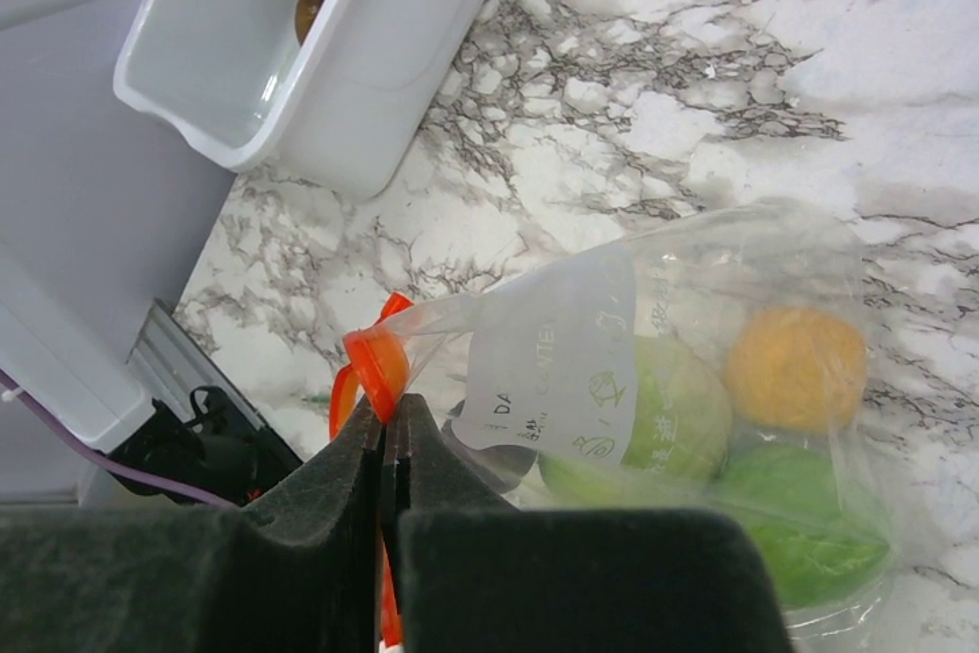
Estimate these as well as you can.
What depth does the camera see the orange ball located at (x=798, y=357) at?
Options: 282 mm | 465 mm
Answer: 282 mm
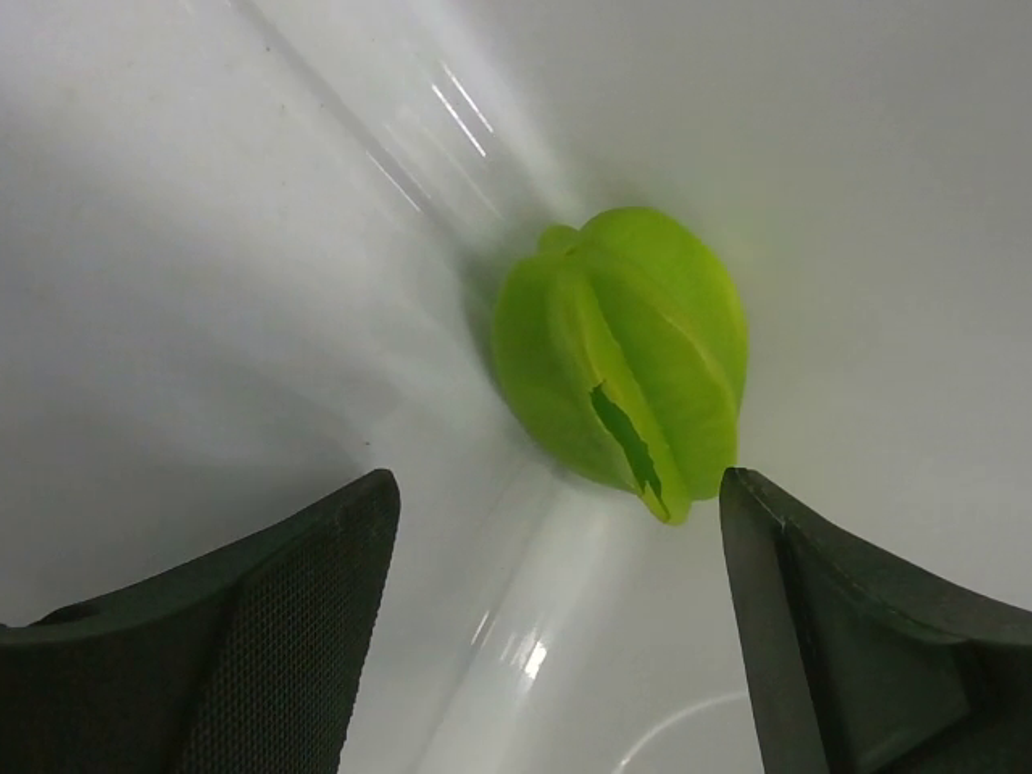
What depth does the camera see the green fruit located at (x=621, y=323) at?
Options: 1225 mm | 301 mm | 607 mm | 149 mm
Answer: 149 mm
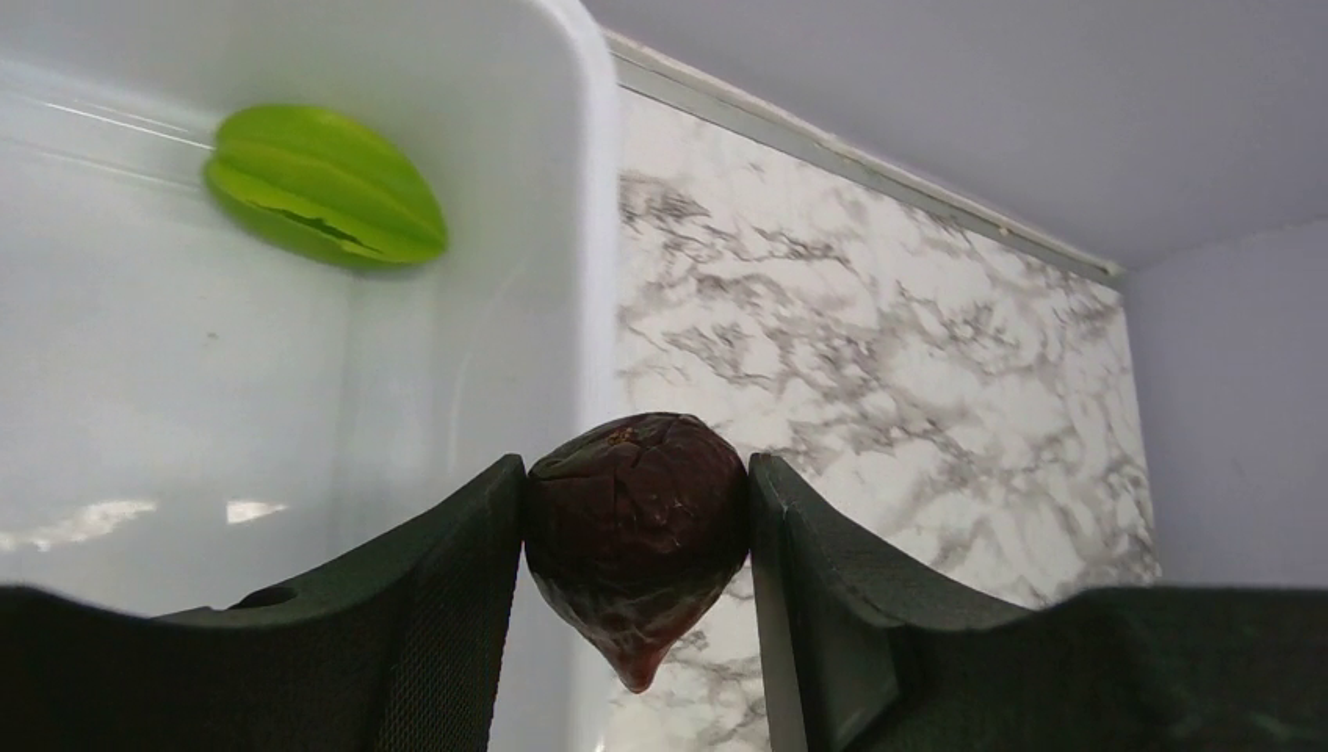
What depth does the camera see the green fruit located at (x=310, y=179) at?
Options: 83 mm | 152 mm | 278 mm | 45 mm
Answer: 278 mm
